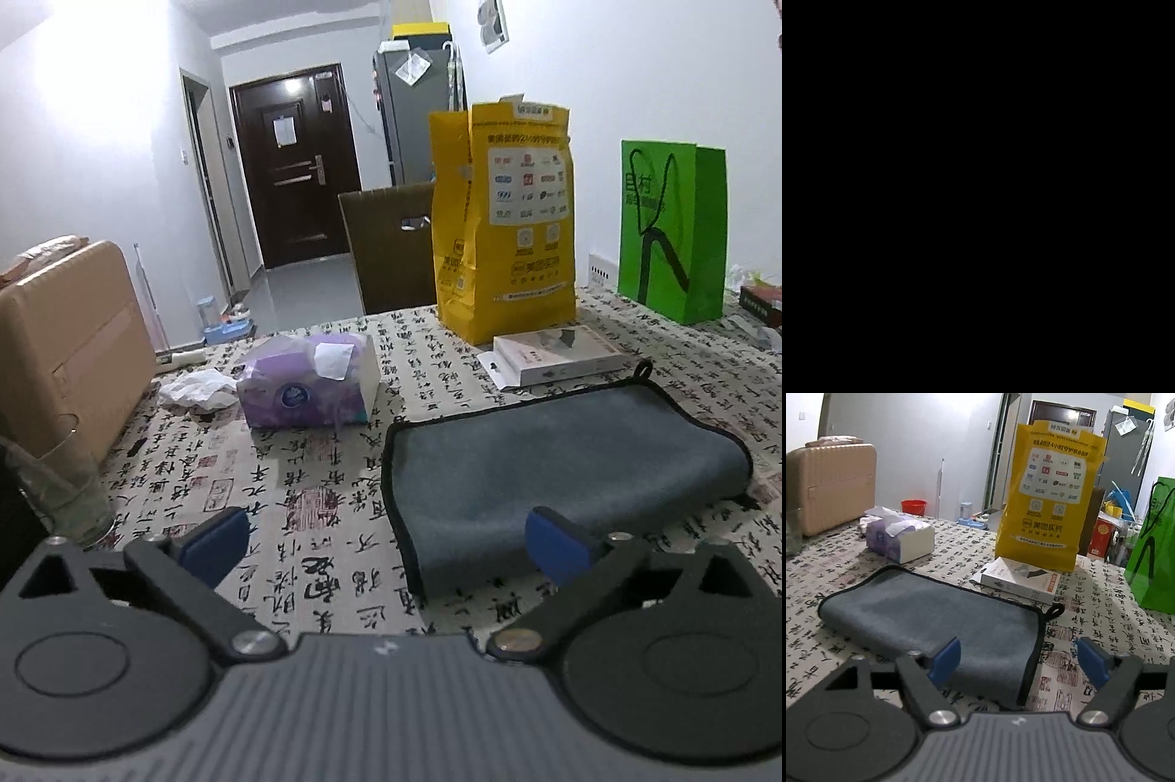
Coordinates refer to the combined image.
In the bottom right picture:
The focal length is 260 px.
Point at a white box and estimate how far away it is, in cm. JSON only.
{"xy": [1019, 578], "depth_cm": 45.8}
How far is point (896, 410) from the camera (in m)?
2.499
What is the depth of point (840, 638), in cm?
27.0
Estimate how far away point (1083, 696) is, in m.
0.274
